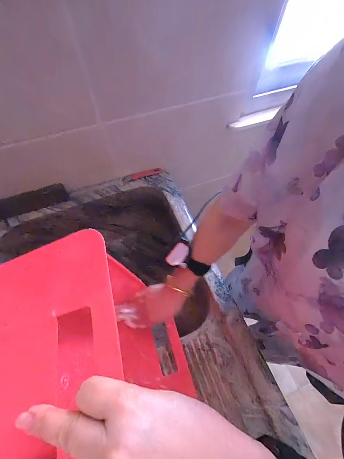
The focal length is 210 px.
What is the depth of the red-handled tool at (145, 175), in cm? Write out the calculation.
Opposite edges: (121, 180), (162, 169)
Physical size across the line of sight ≈ 13.4 cm
Size in the image = sqrt((162 - 121)^2 + (180 - 169)^2) = 42 px
Distance from the camera = focal length * physical size / size in the image = 210 * 13.4 / 42 = 67.0 cm
